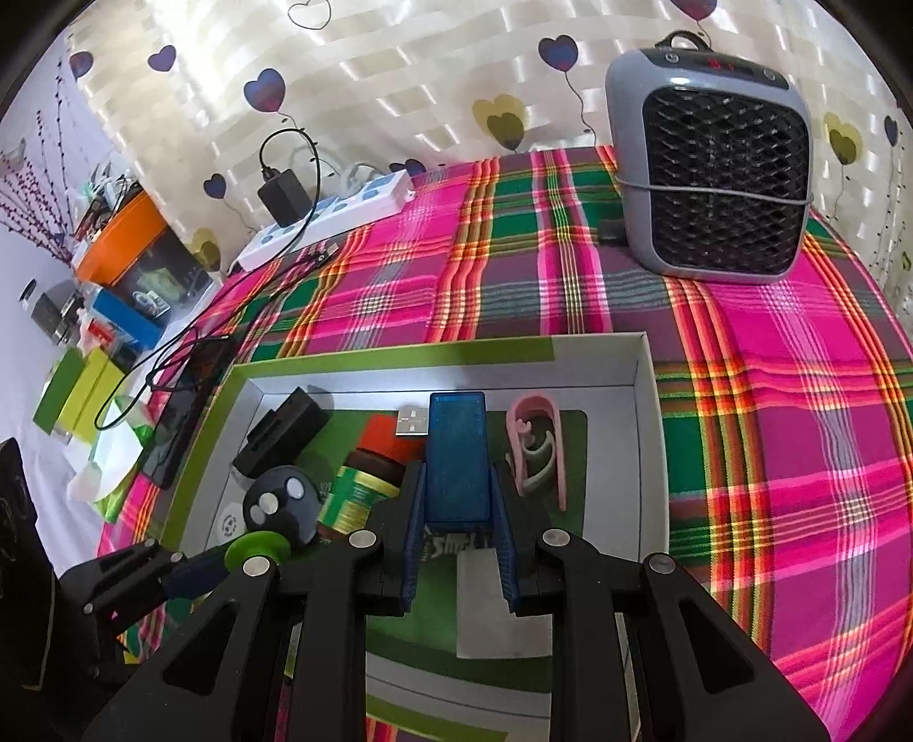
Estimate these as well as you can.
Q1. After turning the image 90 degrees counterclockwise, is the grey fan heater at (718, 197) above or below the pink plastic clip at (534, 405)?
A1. above

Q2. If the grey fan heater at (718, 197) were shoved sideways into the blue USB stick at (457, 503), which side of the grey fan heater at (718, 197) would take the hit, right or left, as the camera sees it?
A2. left

